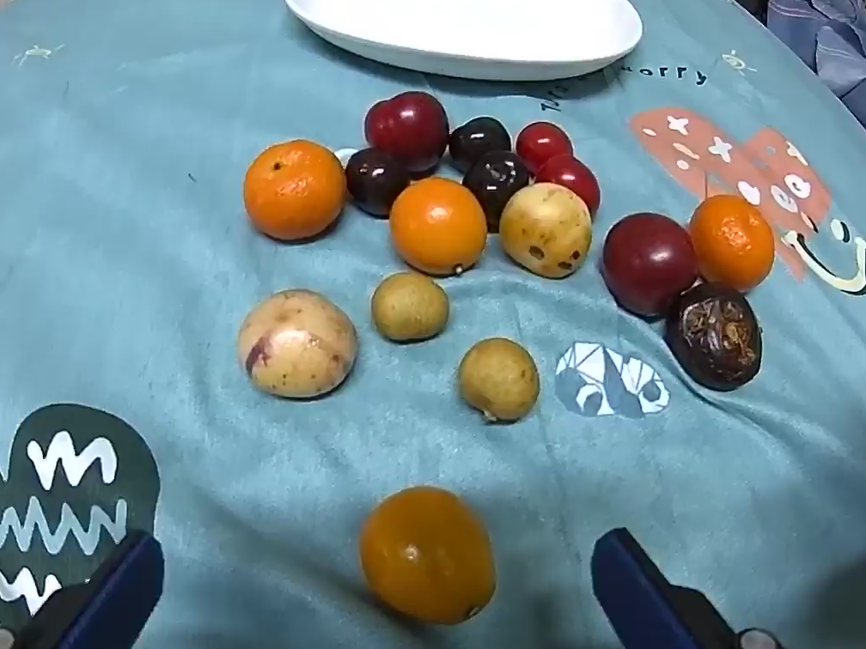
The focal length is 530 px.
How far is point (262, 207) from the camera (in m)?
0.205
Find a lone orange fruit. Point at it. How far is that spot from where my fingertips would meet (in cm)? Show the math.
Where the fingertips would meet: at (374, 520), depth: about 13.1 cm
Lone orange fruit: at (427, 554), depth: about 13.6 cm
Ahead = object depth - fingertip depth = 13.6 - 13.1 = 0.5 cm
Right of the fingertips: about 1.4 cm
Down from the fingertips: about 1.1 cm
Straight-line distance = sqrt(ahead^2 + right^2 + down^2) = sqrt(0.5^2 + 1.4^2 + 1.1^2) = 1.8 cm
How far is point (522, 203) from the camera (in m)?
0.192
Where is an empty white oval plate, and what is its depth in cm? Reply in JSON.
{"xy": [460, 9], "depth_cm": 32.3}
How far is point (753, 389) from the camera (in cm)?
18.6
